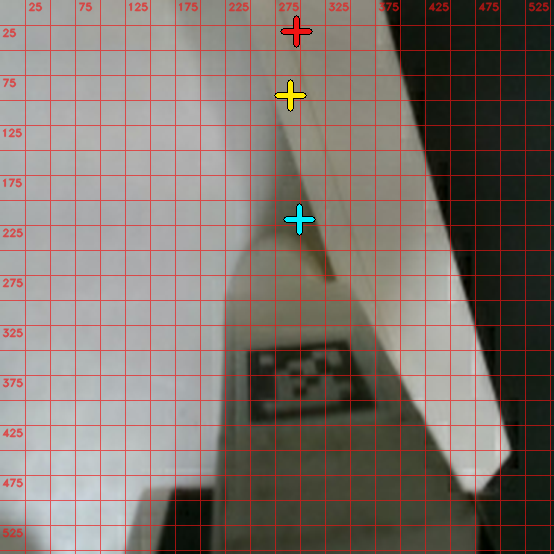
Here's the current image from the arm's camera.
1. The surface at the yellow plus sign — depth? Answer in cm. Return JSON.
{"result_cm": 11.0}
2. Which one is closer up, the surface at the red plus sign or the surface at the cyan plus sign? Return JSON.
{"result": "surface at the red plus sign"}
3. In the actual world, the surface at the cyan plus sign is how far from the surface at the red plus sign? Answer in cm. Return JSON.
{"result_cm": 4.1}
